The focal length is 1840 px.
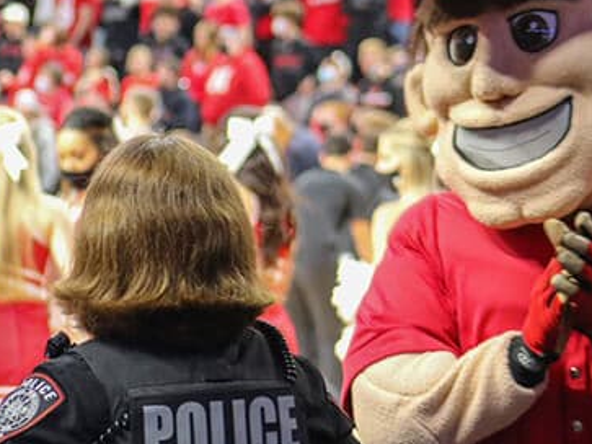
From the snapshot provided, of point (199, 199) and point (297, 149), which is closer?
point (199, 199)

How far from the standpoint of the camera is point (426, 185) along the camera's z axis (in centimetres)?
603

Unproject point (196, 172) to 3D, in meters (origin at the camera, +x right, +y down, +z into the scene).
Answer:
(-0.14, -0.07, 2.64)

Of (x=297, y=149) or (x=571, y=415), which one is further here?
(x=297, y=149)

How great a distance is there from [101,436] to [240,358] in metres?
0.26

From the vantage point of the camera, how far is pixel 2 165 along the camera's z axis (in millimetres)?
5678

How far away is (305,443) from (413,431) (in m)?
0.29

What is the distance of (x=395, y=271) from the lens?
3079 mm

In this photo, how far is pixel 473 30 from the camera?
3.17 metres

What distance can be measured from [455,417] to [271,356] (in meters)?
0.34

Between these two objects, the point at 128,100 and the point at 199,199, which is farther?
the point at 128,100

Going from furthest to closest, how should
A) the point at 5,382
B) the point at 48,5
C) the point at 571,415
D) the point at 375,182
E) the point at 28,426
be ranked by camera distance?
the point at 48,5
the point at 375,182
the point at 5,382
the point at 571,415
the point at 28,426

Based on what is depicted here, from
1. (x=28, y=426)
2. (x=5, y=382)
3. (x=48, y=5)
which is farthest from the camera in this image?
(x=48, y=5)

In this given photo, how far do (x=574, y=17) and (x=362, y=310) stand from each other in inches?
23.8

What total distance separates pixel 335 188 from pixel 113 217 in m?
5.23

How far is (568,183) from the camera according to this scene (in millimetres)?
3008

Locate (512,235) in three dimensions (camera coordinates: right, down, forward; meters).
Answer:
(0.36, 0.02, 3.08)

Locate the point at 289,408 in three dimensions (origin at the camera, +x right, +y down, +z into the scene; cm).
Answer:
(-1, 27, 265)

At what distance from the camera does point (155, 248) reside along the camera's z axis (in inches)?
102

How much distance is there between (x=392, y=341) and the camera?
300 cm

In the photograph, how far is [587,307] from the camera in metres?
2.78

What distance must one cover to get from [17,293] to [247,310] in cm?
326

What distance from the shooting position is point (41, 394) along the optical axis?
2.51m
